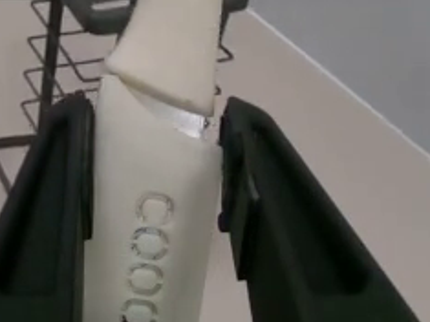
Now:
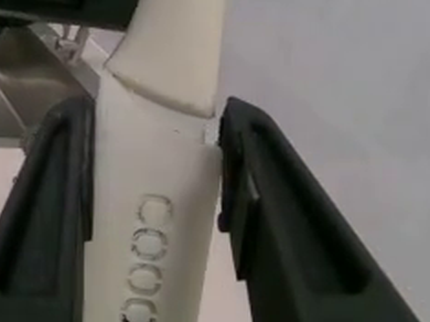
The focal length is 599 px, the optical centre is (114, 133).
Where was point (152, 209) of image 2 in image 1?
moved
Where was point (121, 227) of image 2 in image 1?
moved
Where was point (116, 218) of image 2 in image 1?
moved
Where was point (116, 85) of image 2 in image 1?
moved
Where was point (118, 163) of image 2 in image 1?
moved
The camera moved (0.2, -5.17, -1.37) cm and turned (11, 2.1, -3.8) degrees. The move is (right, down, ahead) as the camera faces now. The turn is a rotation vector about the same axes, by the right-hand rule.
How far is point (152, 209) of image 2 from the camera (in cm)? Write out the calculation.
Same point in image 1: it moved, so can't triangulate
Depth: about 11.3 cm
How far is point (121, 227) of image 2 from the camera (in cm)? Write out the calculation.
Same point in image 1: it moved, so can't triangulate
Depth: about 11.3 cm
